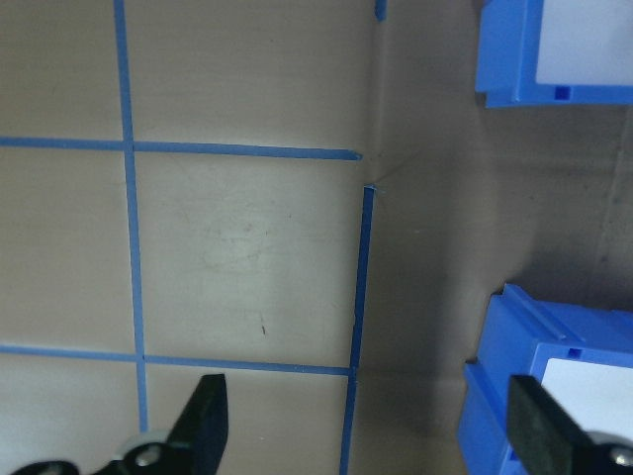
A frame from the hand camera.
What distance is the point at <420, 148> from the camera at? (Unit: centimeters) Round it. 45
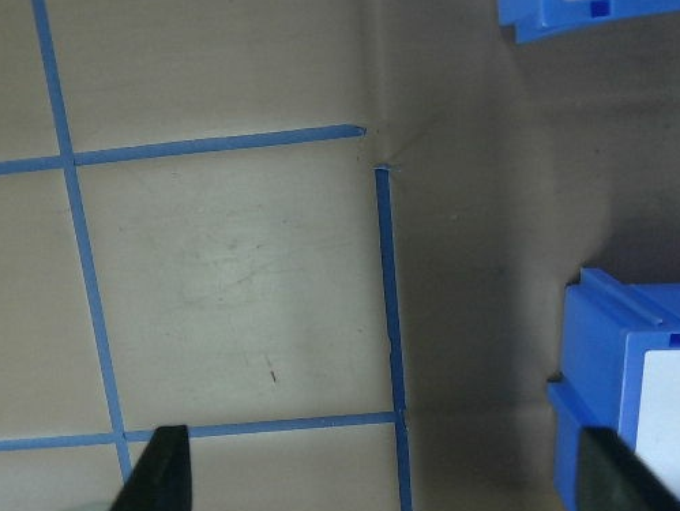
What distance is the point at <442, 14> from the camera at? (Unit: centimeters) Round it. 46
